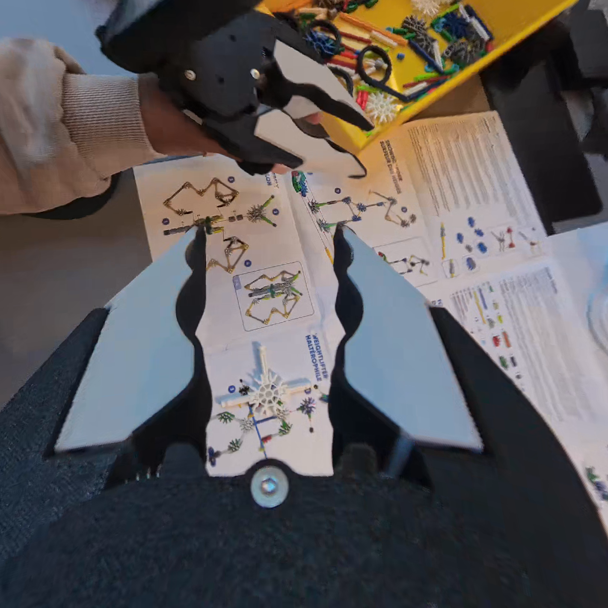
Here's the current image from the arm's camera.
| depth diff point <598, 22> - the grey counter at <41, 275> | 16 cm |
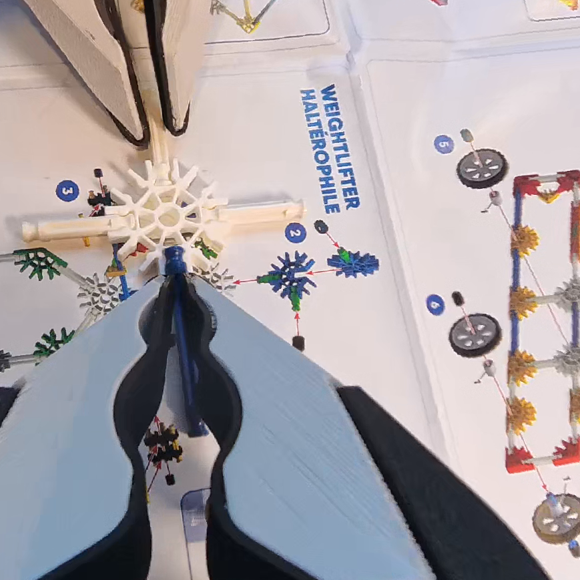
| depth diff point <500, 379> - point <322, 497> | 11 cm |
